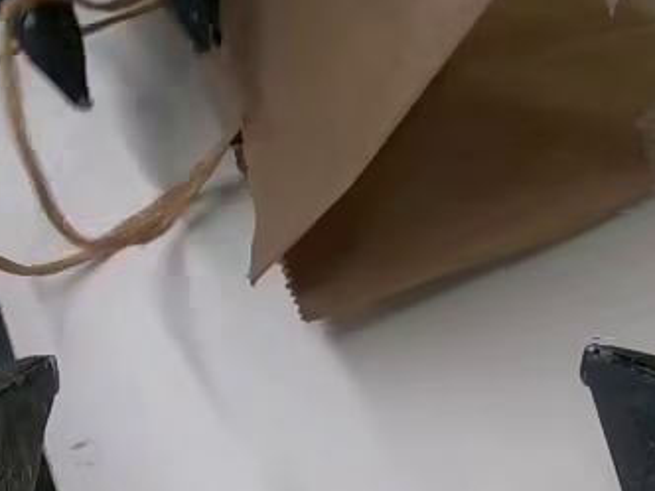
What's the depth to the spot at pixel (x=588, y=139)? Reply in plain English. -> The spot at pixel (x=588, y=139) is at a depth of 19.0 cm.
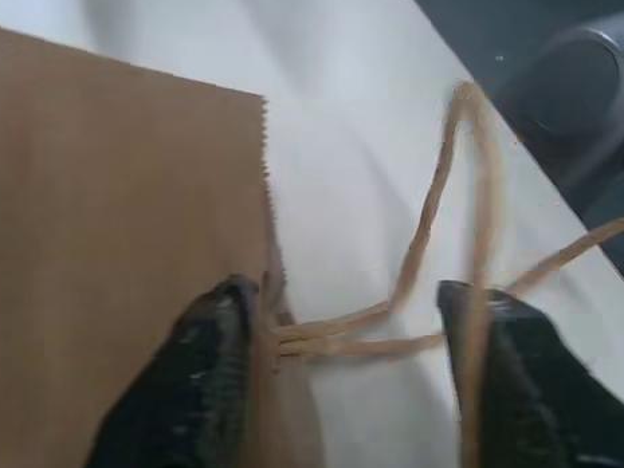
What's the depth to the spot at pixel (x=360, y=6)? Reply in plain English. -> The spot at pixel (x=360, y=6) is at a depth of 22.2 cm.
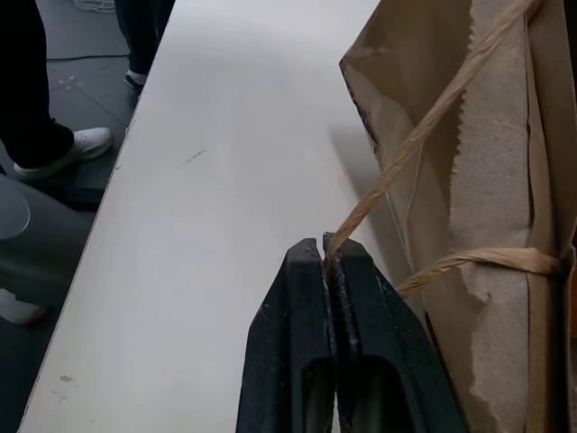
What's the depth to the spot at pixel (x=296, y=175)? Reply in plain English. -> The spot at pixel (x=296, y=175) is at a depth of 22.3 cm.
